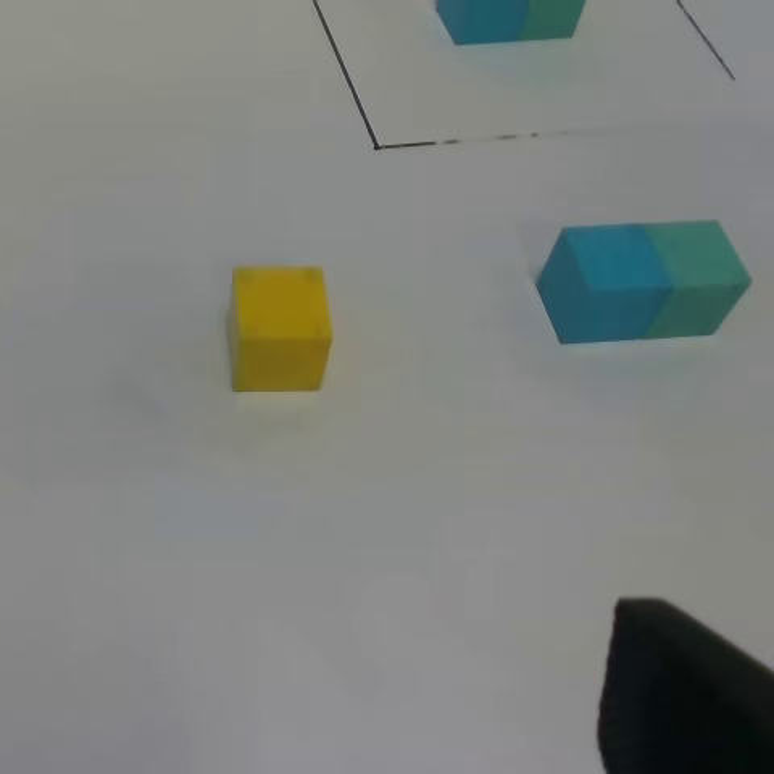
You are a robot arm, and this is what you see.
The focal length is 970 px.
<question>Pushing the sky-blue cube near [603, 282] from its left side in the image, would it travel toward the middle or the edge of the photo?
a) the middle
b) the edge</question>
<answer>b</answer>
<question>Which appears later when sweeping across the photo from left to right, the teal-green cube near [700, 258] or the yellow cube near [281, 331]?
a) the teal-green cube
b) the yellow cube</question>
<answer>a</answer>
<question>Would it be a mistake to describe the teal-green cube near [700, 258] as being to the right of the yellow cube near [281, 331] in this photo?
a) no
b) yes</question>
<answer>a</answer>
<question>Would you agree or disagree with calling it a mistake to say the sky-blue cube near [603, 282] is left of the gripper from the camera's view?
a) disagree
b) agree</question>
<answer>b</answer>
